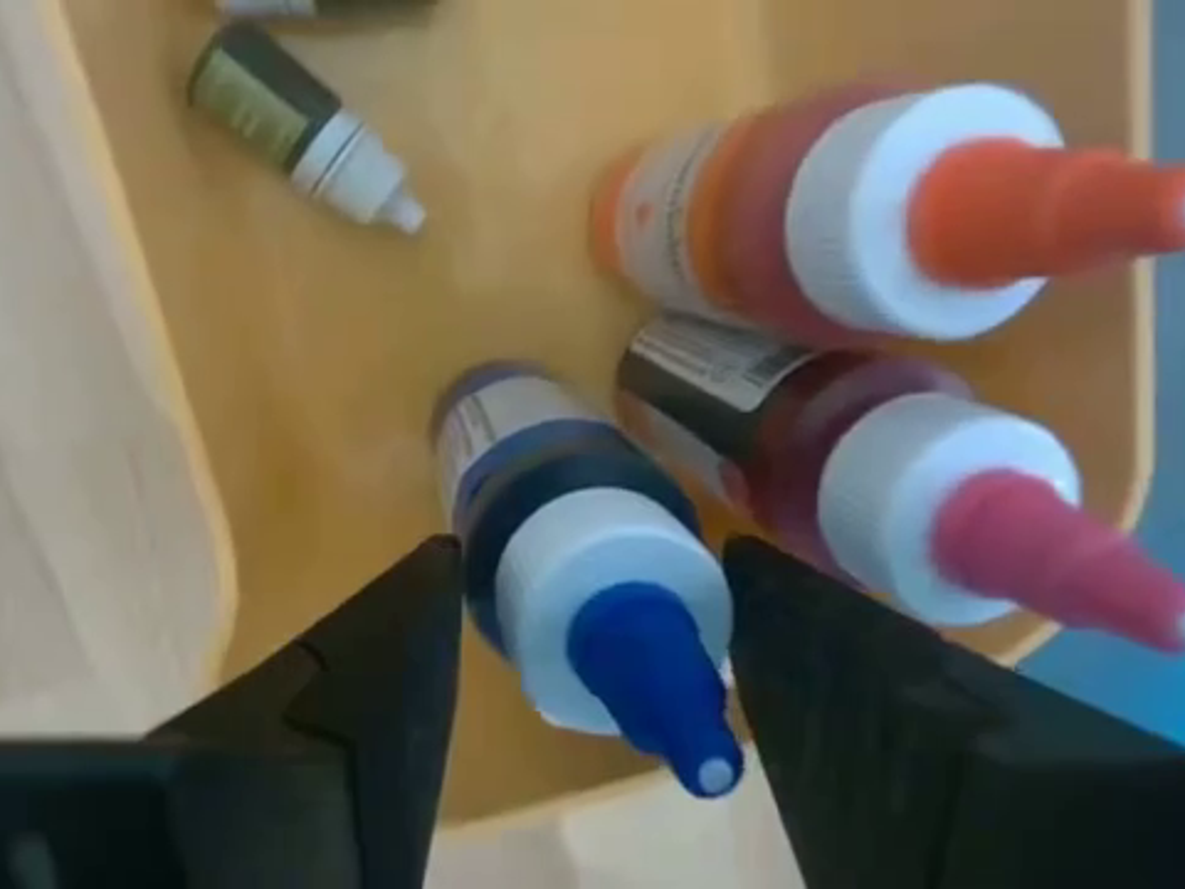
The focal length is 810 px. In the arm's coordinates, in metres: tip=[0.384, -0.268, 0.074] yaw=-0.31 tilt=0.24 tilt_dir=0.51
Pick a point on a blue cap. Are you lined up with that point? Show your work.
Blue cap: at (635, 650)
Spot straight below the gripper: (579, 579)
Error right in the image ≈ -0.001 m
Error up in the image ≈ 0.002 m
Image right, in the arm's axes = (cos(yaw), sin(yaw)) = (cos(-0.31), sin(-0.31)) = (0.952, -0.305)
Image up, in the arm's axes = (-sin(yaw), cos(yaw)) = (0.305, 0.952)
Move = error right · image right + error up · image up = -0.001 · (0.952, -0.305) + 0.002 · (0.305, 0.952) = (0.000, 0.002) m
New position = tip + move = (0.384, -0.268) + (0.000, 0.002) = (0.384, -0.266) m
Length of the move = √(0.000² + 0.002²) = 0.002 m
Lined up (within 0.02 m)? 0.002 < 0.02, so yes
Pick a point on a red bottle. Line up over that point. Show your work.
Red bottle: at (909, 485)
Spot straight below the gripper: (579, 579)
Error right in the image ≈ 0.038 m
Error up in the image ≈ 0.015 m
Image right, in the arm's axes = (cos(yaw), sin(yaw)) = (cos(-0.31), sin(-0.31)) = (0.952, -0.305)
Image up, in the arm's axes = (-sin(yaw), cos(yaw)) = (0.305, 0.952)
Move = error right · image right + error up · image up = 0.038 · (0.952, -0.305) + 0.015 · (0.305, 0.952) = (0.041, 0.003) m
New position = tip + move = (0.384, -0.268) + (0.041, 0.003) = (0.425, -0.265) m
Length of the move = √(0.041² + 0.003²) = 0.041 m
Already lined up (within 0.02 m)? 0.041 ≥ 0.02, so no
